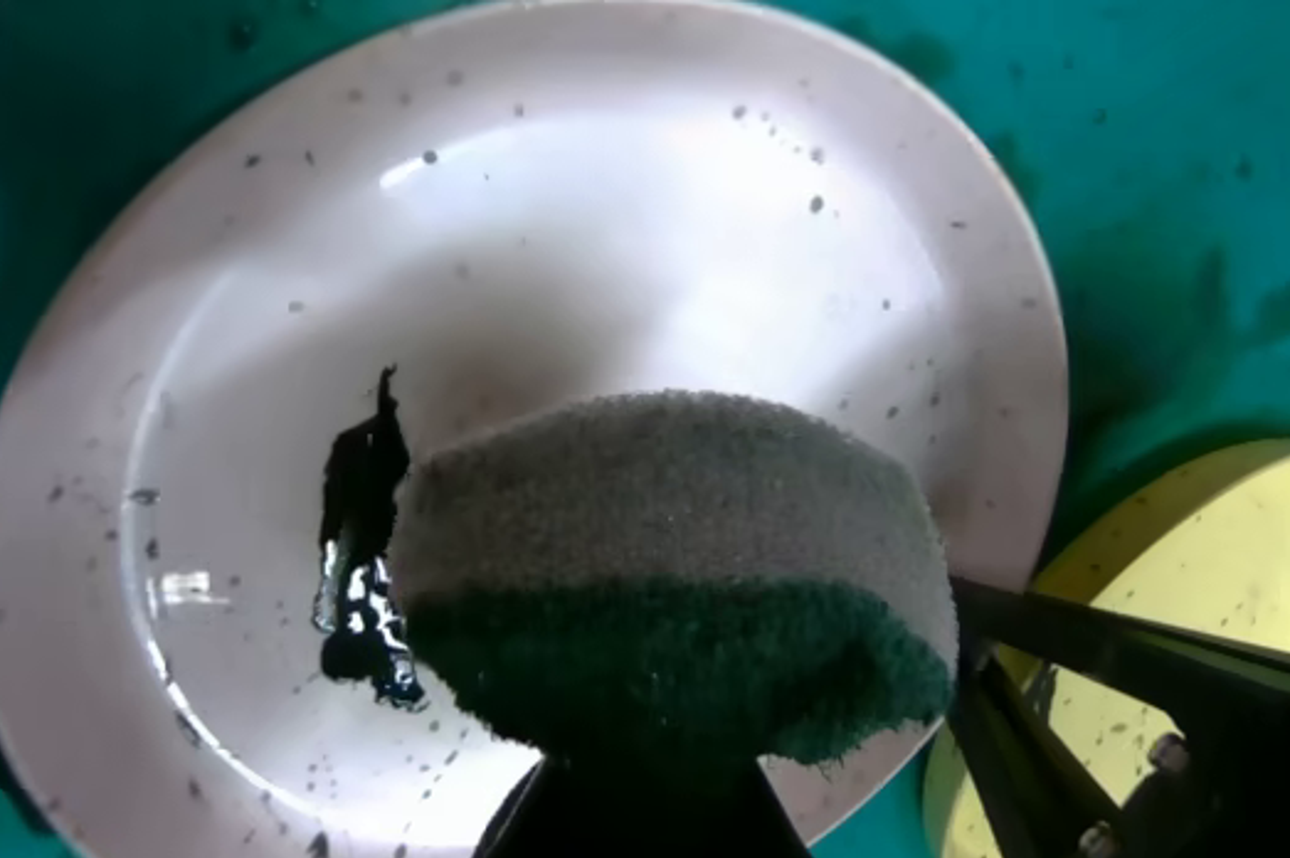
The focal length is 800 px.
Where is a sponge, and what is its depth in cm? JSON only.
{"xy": [674, 588], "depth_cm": 6.2}
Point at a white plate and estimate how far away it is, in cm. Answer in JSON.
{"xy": [563, 200], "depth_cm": 12.8}
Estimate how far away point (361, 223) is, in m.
0.119
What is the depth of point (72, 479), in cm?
11.7
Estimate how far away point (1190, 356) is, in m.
0.198
